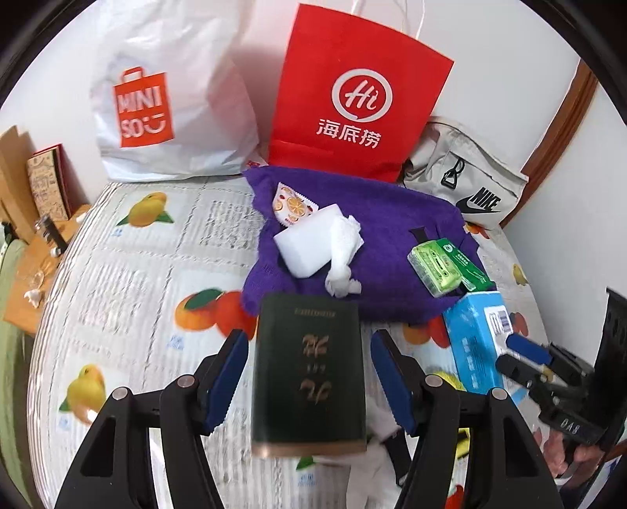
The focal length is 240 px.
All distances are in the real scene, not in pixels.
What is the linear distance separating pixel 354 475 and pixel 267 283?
19.1 cm

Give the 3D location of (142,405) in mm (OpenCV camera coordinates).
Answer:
(-60, 48, 62)

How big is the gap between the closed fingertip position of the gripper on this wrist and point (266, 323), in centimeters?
4.7

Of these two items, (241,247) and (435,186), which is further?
(435,186)

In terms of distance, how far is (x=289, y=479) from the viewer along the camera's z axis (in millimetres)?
150

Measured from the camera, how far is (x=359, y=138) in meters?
0.320

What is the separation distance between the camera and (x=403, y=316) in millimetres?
247

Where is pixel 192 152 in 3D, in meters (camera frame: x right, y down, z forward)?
(-0.149, -0.152, 0.253)

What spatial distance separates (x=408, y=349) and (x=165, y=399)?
0.252 m

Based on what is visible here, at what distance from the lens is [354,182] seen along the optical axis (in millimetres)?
342

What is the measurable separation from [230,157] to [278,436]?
12.78 inches

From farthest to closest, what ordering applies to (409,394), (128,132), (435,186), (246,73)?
1. (435,186)
2. (246,73)
3. (128,132)
4. (409,394)

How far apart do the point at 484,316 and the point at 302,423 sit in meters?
0.236

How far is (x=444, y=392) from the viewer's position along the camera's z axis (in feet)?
0.216

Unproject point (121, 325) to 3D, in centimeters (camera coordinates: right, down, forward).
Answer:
(-18.7, 5.3, 18.2)

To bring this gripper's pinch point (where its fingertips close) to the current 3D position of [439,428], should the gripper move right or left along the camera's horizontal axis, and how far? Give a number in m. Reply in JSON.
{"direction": "right", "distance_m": 0.038}

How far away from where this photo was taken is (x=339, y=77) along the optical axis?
9.43 inches

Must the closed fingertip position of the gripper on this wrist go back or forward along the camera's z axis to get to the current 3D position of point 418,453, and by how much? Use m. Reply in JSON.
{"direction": "back", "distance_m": 0.083}

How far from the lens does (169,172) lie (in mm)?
270

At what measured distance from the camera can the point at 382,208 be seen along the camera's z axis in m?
0.369

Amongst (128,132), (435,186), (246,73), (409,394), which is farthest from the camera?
(435,186)

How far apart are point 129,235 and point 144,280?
0.075m

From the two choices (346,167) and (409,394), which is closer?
(409,394)

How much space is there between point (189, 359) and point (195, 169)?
23.7cm

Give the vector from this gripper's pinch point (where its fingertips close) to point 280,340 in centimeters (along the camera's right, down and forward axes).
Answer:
(-2.0, 1.2, 3.0)

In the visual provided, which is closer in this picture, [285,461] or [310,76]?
[285,461]

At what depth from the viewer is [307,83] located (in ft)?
0.817
